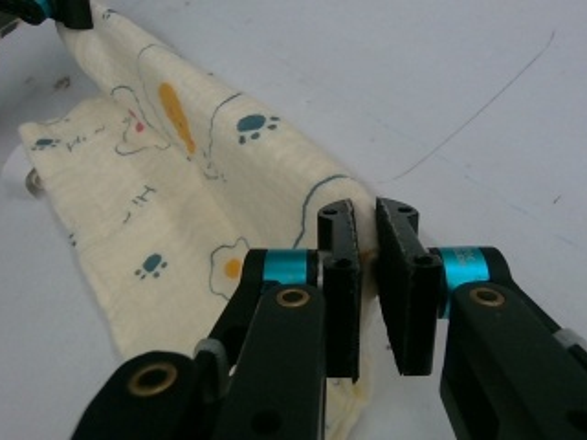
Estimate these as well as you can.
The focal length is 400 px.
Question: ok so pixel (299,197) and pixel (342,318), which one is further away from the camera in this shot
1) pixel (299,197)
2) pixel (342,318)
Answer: 1)

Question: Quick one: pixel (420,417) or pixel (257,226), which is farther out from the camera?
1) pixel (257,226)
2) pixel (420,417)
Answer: 1)

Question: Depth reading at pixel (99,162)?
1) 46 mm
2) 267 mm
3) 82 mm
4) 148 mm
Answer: 2)

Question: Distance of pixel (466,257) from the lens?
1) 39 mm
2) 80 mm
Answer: 2)

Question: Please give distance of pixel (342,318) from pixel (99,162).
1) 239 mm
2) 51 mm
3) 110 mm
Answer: 1)

